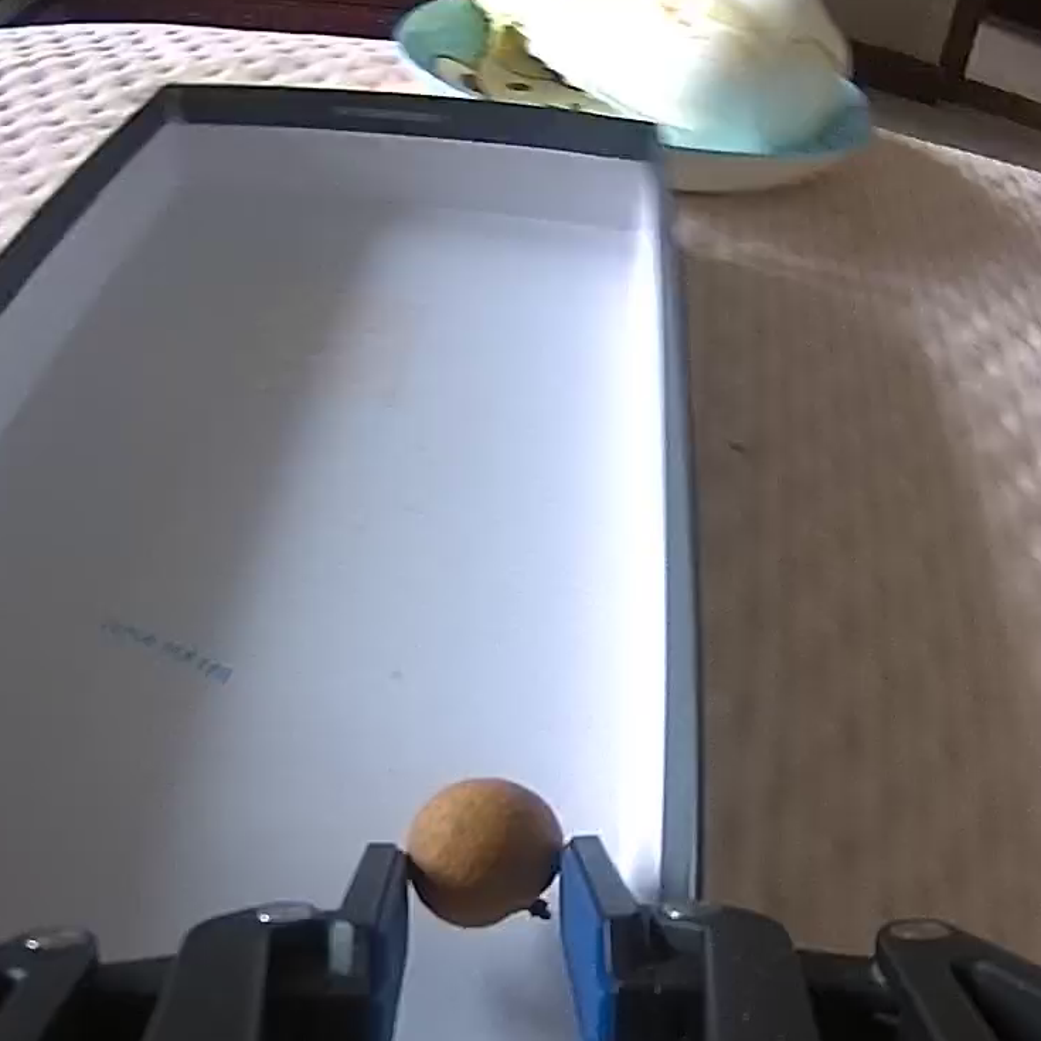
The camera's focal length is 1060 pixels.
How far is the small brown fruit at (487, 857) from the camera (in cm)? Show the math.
Physical span ~ 2.0 cm
Endpoints: (456, 782), (512, 915)
Apparent span = sqrt((512 - 456)**2 + (915 - 782)**2) = 144 px
Depth = focal length * physical span / apparent span = 1060 * 2.0 / 144 = 14.7 cm
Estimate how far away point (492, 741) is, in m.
0.205
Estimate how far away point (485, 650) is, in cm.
21.9
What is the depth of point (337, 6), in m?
1.530
